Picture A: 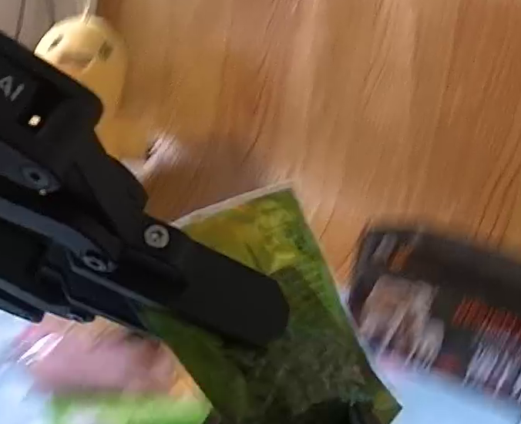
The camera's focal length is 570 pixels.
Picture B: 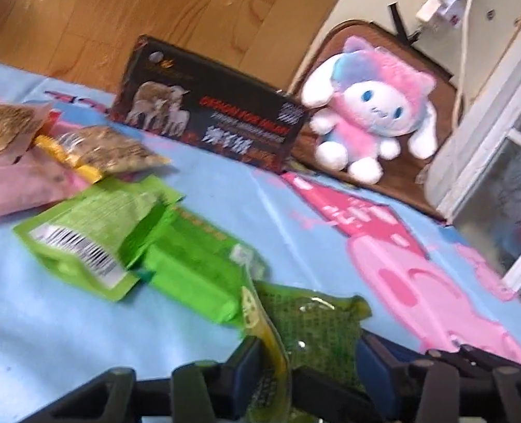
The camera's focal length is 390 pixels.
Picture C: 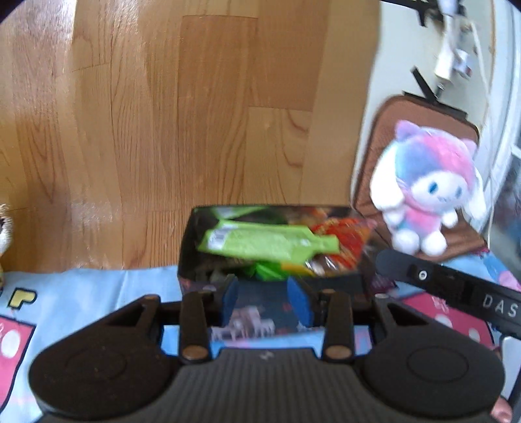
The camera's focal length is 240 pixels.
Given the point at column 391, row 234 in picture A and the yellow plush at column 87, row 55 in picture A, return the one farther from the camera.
The yellow plush at column 87, row 55 in picture A.
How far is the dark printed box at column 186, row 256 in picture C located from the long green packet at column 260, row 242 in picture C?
7.2 cm.
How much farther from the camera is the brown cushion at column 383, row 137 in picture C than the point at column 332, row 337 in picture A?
16.9 cm.
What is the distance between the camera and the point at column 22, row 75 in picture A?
9.6 cm.
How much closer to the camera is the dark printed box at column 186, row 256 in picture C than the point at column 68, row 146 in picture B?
3.3 cm.
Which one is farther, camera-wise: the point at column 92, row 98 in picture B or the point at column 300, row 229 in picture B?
The point at column 92, row 98 in picture B.
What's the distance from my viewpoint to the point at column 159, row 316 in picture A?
14.2 cm.
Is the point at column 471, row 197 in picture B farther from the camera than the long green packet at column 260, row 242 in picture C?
Yep.
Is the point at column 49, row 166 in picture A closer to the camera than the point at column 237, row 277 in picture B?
Yep.
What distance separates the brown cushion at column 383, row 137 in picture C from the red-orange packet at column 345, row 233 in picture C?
18.9 cm.
